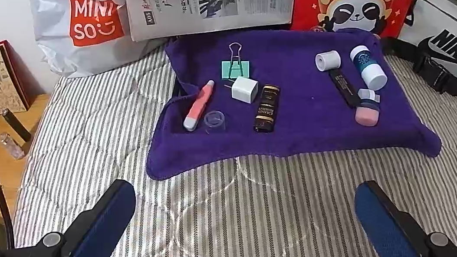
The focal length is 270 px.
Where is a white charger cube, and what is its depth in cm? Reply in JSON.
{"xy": [244, 90], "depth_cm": 35.7}
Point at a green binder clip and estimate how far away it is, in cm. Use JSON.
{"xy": [235, 67], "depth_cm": 39.7}
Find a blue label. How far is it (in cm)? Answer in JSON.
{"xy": [368, 66], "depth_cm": 38.4}
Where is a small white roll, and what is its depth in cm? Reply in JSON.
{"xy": [327, 60], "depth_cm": 40.1}
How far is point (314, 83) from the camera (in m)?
0.400
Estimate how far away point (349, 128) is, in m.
0.304
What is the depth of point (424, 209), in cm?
26.6
